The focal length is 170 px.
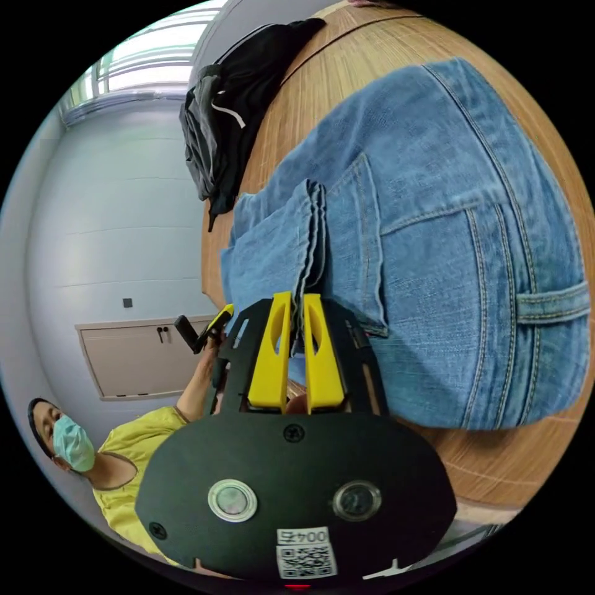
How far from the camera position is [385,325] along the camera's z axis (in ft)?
0.344

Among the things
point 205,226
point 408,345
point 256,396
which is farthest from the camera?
point 205,226

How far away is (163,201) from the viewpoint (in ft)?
3.748

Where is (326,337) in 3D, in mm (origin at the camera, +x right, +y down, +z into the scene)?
(14, 17, 85)

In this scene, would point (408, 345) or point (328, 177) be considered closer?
point (408, 345)

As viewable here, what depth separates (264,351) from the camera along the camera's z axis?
0.077 meters

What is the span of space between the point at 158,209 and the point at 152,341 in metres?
1.264

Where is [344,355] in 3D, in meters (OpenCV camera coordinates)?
(0.021, 0.024, 0.076)

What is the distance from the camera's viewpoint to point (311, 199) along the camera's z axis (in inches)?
5.90

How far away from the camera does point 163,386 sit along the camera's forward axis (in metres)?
1.409

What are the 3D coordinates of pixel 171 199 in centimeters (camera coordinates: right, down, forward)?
(-118.6, -96.0, 118.5)

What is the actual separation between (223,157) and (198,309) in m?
1.499

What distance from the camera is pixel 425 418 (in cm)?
7.0

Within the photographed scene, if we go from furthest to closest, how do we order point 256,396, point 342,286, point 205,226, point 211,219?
point 205,226
point 211,219
point 342,286
point 256,396

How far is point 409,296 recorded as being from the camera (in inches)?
3.47

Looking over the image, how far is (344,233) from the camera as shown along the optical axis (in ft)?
0.418

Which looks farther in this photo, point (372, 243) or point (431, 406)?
point (372, 243)

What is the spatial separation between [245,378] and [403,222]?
11.6 centimetres

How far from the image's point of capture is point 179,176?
1153 mm

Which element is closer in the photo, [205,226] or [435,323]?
[435,323]

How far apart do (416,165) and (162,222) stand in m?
1.855

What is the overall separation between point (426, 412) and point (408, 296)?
0.069 metres

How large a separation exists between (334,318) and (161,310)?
1.832 meters
